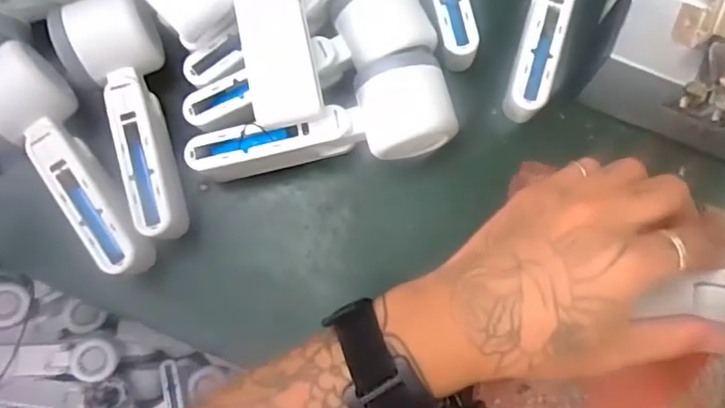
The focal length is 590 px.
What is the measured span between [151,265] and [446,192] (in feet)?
0.641

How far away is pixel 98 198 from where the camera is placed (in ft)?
1.186

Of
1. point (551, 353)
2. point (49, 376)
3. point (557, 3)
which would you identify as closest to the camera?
point (551, 353)

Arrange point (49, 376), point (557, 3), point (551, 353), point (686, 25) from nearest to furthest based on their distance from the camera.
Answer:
point (551, 353), point (686, 25), point (557, 3), point (49, 376)

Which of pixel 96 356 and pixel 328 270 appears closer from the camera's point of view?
pixel 328 270

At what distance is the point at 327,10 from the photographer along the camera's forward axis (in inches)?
15.24

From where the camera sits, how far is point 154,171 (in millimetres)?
363

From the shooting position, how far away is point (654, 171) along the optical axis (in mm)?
386

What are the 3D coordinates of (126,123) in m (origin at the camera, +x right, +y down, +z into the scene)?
(-0.143, -0.050, 0.364)

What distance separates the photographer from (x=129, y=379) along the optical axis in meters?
0.809

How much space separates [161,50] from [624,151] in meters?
0.321

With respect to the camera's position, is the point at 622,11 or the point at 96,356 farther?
the point at 96,356

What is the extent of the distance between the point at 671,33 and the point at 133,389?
2.471 ft

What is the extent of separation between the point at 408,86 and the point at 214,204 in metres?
0.151

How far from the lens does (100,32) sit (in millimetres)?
387

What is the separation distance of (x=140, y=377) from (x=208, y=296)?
506mm

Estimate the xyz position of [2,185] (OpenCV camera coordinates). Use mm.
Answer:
(-240, -14, 409)

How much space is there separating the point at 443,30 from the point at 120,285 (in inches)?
10.26

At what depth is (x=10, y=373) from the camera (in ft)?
2.425

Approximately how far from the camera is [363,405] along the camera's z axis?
0.922 ft

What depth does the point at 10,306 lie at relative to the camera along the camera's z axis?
0.785m

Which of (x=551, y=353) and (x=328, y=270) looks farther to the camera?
(x=328, y=270)

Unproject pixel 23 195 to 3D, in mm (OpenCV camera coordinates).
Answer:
(-228, -7, 413)
